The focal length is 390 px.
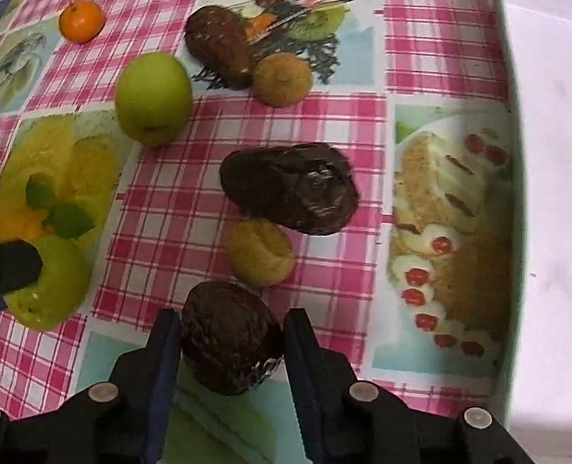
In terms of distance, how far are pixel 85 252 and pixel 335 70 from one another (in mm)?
154

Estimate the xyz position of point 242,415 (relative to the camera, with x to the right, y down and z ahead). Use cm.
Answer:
(-1.4, 6.9, 13.4)

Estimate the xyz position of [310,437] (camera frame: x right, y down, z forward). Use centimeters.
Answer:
(0.7, 4.6, 7.9)

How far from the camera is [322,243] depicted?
0.499 feet

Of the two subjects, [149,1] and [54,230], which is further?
[149,1]

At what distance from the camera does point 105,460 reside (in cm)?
6.1

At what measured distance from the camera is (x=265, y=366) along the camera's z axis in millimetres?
121

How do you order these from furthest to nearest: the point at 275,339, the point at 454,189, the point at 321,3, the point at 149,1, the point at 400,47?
the point at 149,1
the point at 321,3
the point at 400,47
the point at 454,189
the point at 275,339

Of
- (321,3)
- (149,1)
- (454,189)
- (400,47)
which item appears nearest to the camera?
(454,189)

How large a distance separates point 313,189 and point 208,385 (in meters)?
0.073

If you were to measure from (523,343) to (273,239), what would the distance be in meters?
0.102

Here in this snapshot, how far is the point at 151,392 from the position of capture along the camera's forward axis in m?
0.077

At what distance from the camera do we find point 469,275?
0.136m

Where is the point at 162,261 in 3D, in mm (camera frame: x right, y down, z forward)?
(-54, 13, 163)

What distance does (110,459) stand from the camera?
0.199 ft

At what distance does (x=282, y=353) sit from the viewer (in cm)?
12.6

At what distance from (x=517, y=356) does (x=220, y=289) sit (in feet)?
0.317

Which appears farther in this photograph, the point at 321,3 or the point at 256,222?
the point at 321,3

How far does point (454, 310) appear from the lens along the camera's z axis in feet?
0.435

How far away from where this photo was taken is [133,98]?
157 millimetres

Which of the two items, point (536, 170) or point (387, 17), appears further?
point (387, 17)

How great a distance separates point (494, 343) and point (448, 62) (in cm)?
13.1

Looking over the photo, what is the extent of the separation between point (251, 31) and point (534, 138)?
0.160 meters
